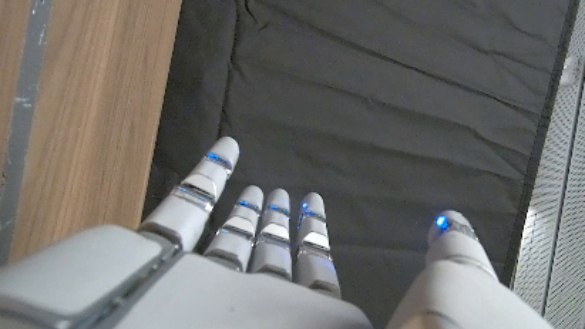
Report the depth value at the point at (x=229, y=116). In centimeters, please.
59.4 cm.
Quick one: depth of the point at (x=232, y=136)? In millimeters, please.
595 mm.
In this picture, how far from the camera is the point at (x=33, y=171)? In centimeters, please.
24.6 cm.
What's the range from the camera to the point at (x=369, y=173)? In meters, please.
0.662 m.
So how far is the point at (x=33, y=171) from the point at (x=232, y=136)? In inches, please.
14.2 in.
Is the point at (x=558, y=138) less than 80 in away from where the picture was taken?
Yes.
